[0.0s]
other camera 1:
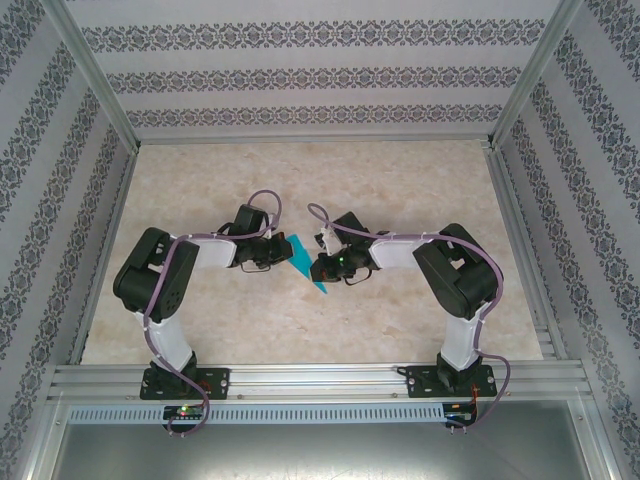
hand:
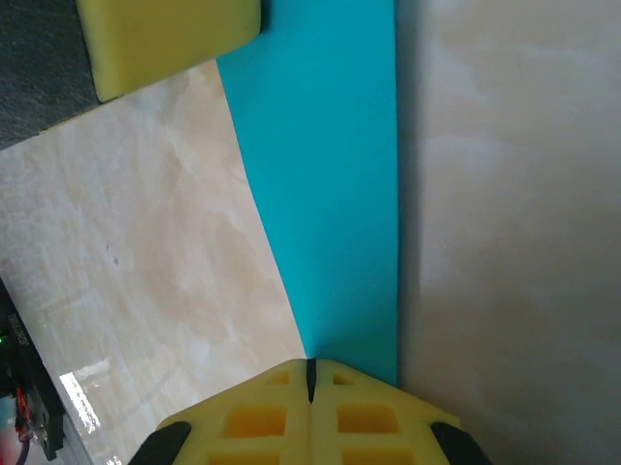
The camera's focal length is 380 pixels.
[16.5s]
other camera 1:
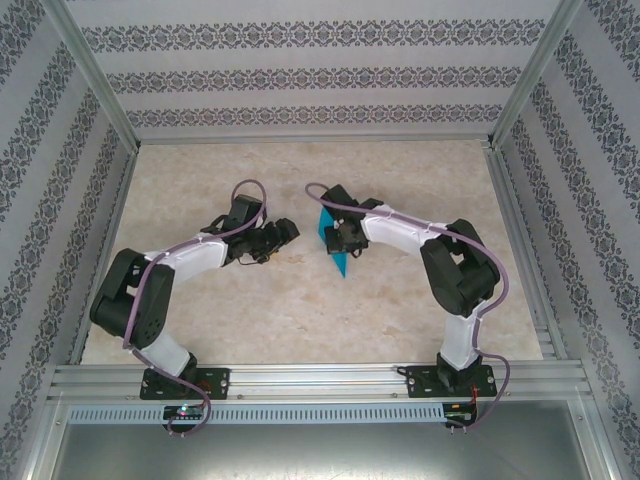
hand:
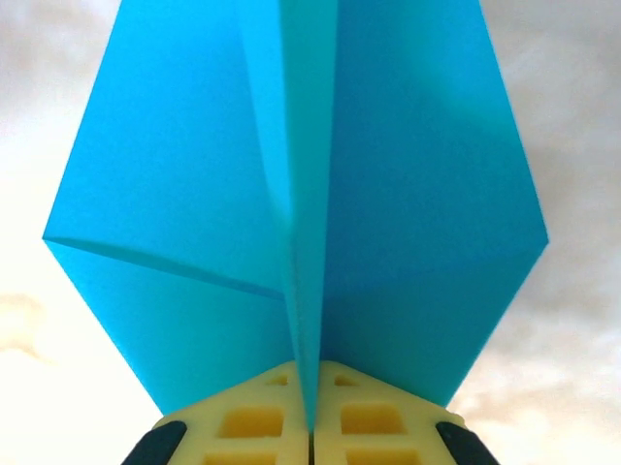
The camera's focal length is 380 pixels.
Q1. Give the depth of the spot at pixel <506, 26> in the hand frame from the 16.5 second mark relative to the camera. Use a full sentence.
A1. From the lens, the spot at pixel <506, 26> in the hand frame from the 16.5 second mark is about 10.2 cm away.

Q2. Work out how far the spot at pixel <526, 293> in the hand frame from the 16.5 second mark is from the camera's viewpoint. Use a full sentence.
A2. The camera's distance to the spot at pixel <526, 293> in the hand frame from the 16.5 second mark comes out to 11.2 cm.

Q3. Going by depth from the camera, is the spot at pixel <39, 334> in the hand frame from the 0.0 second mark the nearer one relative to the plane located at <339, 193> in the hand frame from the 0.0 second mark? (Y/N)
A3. N.

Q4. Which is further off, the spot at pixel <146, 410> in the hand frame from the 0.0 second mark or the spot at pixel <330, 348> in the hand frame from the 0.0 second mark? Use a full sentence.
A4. When the spot at pixel <146, 410> in the hand frame from the 0.0 second mark and the spot at pixel <330, 348> in the hand frame from the 0.0 second mark are compared by camera distance, the farther is the spot at pixel <146, 410> in the hand frame from the 0.0 second mark.

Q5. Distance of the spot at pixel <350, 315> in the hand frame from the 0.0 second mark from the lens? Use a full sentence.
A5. The spot at pixel <350, 315> in the hand frame from the 0.0 second mark lies at roughly 8.7 cm from the camera.

